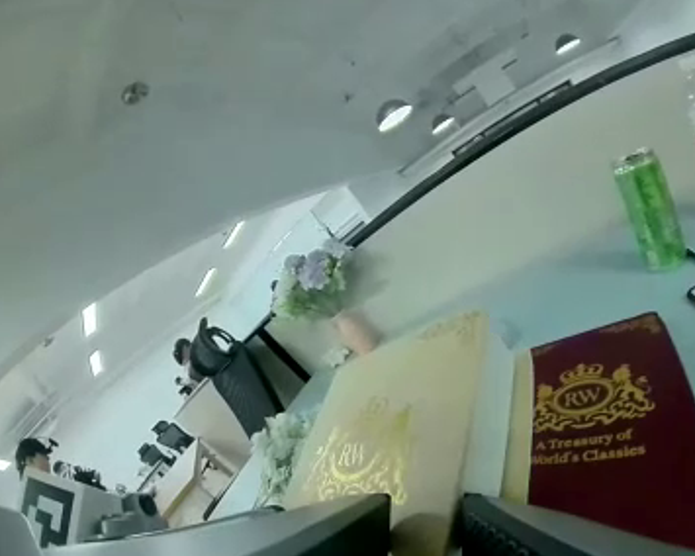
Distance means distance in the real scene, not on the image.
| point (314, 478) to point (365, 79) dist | 212.7 in |
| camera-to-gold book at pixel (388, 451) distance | 4.5 in |
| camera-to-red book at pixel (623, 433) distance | 4.2 in |
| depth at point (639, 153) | 9.2 in |
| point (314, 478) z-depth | 5.3 in |
